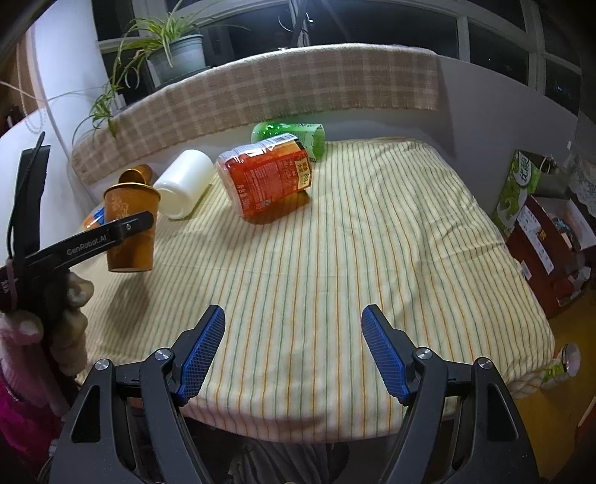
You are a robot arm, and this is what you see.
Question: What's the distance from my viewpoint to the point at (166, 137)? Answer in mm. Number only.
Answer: 396

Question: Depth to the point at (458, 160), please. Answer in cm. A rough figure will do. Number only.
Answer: 42

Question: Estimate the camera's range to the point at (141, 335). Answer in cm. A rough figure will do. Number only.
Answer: 19

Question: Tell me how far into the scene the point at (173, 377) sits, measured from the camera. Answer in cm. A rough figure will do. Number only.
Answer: 6

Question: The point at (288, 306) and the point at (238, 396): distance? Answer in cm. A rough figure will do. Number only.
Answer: 9

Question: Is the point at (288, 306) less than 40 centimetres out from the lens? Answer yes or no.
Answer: Yes.

